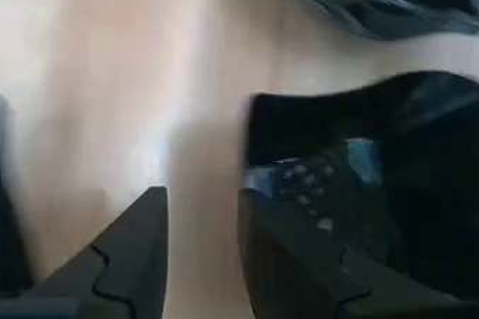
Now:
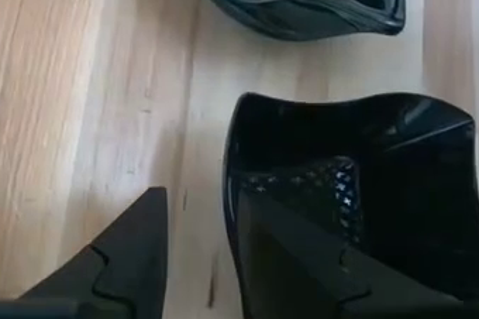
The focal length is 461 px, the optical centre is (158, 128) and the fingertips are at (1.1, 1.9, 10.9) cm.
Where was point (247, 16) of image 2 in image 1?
[329, 15]
